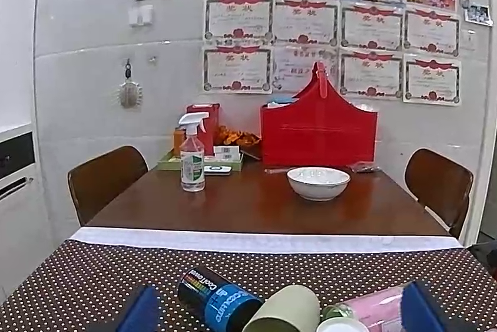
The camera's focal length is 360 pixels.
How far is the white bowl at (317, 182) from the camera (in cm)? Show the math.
Physical size ≈ 15.1 cm
Opposite edges: (289, 184), (347, 184)
Apparent size = 347 - 289 = 58 px
Depth = focal length * physical size / apparent size = 360 * 15.1 / 58 = 93.7 cm
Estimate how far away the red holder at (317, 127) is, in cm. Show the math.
Physical size ≈ 42.6 cm
Opposite edges: (260, 114), (378, 117)
Apparent size = sqrt((378 - 260)^2 + (117 - 114)^2) = 118 px
Depth = focal length * physical size / apparent size = 360 * 42.6 / 118 = 130.0 cm
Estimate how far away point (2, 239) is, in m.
1.17
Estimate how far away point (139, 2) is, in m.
1.29
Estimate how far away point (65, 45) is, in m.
1.32
